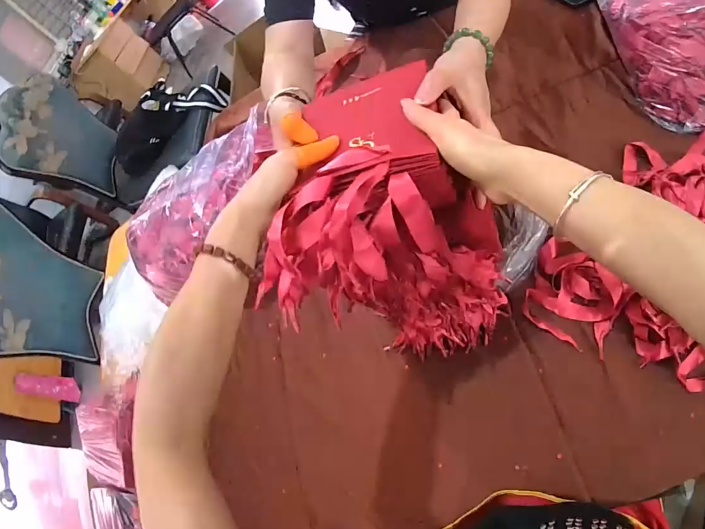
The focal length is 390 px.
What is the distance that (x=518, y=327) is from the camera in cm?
45.4

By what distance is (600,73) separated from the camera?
0.493 m

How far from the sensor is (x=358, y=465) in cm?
49.4

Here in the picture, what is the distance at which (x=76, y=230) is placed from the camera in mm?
2113

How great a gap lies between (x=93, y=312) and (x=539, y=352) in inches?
53.50

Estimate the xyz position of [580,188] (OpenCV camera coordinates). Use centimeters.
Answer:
(14.3, -4.9, 21.6)

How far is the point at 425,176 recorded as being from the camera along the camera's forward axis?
0.296 meters

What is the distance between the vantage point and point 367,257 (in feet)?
1.067

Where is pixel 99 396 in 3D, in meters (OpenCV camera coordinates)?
(-0.596, 0.292, 0.728)

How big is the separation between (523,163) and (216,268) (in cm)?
24.2

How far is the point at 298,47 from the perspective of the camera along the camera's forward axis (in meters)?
0.587

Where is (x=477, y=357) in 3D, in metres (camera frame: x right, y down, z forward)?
(0.156, 0.119, 0.470)

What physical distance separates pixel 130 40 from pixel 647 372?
3.853m

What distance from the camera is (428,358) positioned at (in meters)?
0.496

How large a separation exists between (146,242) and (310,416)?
42.9 centimetres

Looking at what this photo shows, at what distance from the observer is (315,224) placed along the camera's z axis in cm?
31.8
